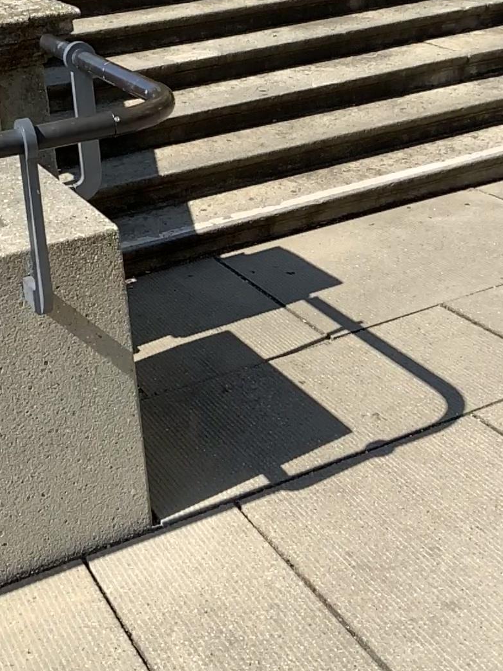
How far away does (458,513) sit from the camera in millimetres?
2501

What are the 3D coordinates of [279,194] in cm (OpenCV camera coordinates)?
(12, -62, 448)

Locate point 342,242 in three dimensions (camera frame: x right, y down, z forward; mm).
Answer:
(364, -372, 4107)

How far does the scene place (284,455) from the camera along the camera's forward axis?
2.78 metres

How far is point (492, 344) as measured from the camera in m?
3.25

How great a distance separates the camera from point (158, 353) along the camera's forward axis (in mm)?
3365

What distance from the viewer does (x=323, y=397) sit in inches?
120

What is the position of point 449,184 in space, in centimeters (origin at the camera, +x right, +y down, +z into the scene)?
(90, -69, 466)

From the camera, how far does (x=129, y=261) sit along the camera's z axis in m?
3.95

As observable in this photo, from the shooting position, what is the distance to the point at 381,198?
4525 mm

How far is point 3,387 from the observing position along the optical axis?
2190mm

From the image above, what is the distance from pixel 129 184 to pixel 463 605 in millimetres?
2614

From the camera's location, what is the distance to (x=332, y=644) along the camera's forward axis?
2143 mm
